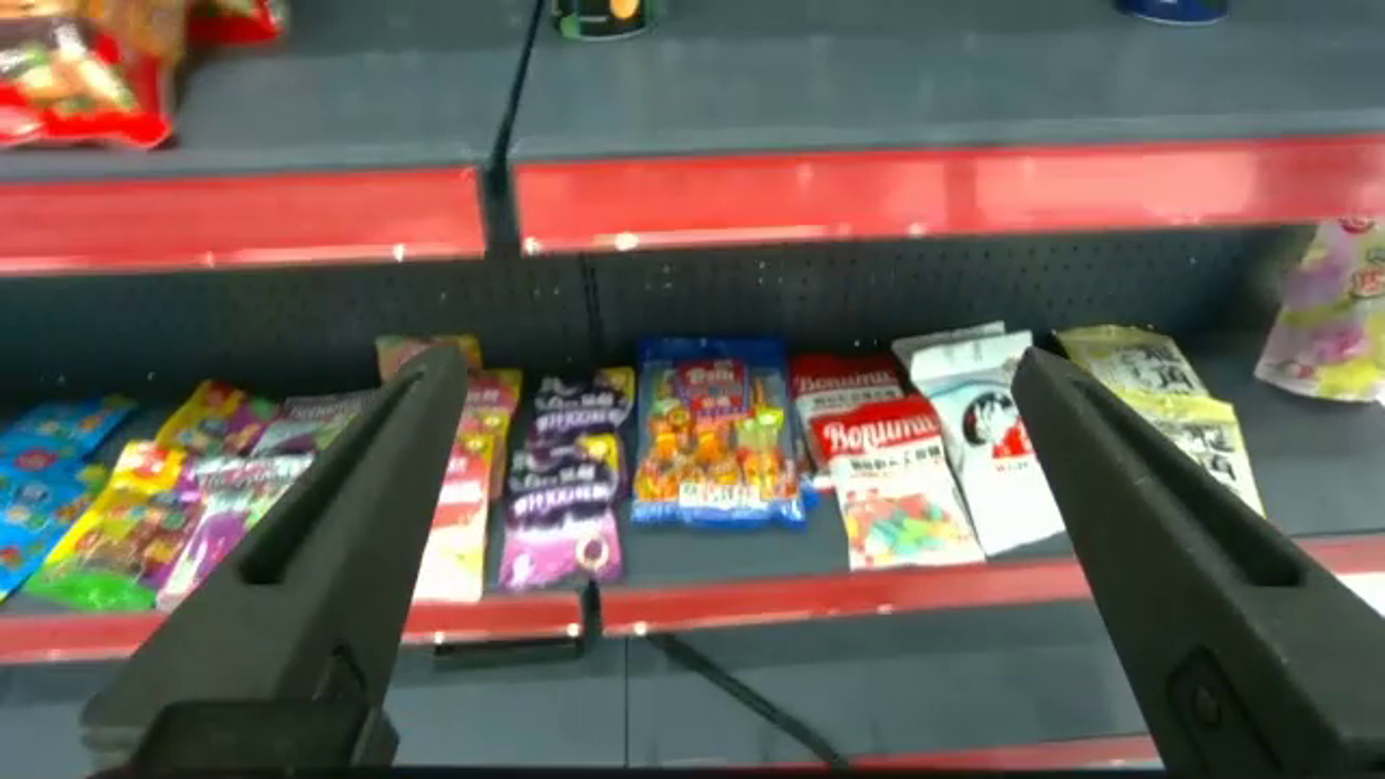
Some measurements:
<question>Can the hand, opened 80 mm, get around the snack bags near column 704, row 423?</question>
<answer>No</answer>
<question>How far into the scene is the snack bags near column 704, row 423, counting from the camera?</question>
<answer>713 mm</answer>
